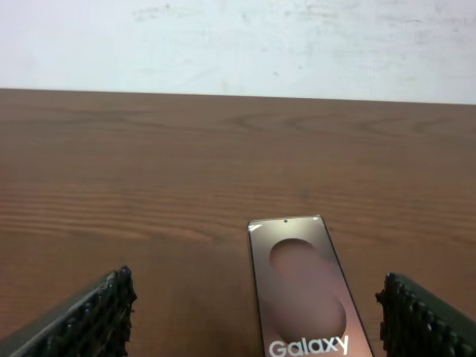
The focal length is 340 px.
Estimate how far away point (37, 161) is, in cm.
41.5
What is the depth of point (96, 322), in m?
0.075
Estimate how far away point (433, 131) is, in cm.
52.7
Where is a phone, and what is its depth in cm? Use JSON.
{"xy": [309, 320], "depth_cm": 25.0}
